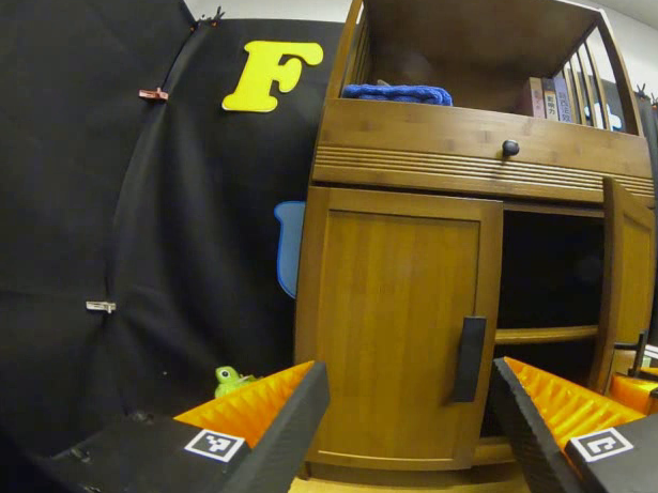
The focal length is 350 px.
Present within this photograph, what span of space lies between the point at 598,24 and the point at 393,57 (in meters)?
0.613

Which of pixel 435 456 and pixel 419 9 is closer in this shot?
pixel 435 456

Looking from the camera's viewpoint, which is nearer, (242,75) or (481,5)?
(481,5)

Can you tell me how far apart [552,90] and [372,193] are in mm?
624

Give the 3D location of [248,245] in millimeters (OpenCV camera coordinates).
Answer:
(-230, 1, 960)

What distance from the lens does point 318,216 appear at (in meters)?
0.484

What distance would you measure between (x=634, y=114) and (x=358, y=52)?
2.039 ft

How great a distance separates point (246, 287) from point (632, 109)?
105.8cm

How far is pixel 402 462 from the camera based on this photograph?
0.459 m

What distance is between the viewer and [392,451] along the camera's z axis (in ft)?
1.533

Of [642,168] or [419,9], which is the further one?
[419,9]

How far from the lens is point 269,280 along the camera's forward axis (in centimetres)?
95.9

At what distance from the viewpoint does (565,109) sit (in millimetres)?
619

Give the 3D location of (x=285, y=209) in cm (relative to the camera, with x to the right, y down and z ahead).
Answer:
(-12.6, -11.7, 95.9)

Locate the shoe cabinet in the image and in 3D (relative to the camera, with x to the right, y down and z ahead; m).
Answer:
(475, 135), at (0.216, -0.189, 0.453)

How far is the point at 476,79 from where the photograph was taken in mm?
828

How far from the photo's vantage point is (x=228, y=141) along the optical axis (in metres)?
0.969

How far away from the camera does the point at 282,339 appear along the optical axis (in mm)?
954
